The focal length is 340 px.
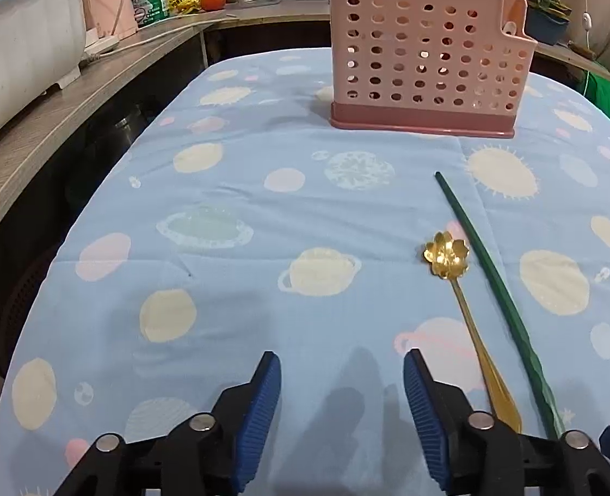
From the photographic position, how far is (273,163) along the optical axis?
0.259m

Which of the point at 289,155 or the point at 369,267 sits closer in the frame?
the point at 369,267

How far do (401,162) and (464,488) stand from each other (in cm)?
23.2

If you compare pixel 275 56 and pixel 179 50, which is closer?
pixel 275 56

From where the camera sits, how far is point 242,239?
0.206 meters

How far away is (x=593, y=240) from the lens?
18.2 cm

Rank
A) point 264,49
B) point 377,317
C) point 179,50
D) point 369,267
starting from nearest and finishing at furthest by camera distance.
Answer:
point 377,317 → point 369,267 → point 179,50 → point 264,49

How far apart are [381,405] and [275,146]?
8.61 inches

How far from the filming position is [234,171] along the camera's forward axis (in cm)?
25.6

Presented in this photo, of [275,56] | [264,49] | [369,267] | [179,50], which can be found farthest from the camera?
[264,49]

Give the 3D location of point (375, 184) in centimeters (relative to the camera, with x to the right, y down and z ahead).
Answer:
(5.0, -4.6, 23.3)

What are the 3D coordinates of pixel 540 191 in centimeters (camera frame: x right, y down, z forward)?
(18.9, -5.0, 22.0)

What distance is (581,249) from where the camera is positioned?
17.8 centimetres

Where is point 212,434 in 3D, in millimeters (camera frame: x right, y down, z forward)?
(-24, 46, 72)

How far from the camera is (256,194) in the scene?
23.4cm

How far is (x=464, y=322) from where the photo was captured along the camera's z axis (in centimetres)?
15.6

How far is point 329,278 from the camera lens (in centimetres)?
18.2

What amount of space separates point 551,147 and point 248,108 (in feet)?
1.058

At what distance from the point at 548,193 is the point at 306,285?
0.210 m

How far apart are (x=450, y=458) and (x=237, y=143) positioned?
0.282m

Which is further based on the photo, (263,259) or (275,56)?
(275,56)

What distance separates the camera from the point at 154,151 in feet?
0.972

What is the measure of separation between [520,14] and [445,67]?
0.120m
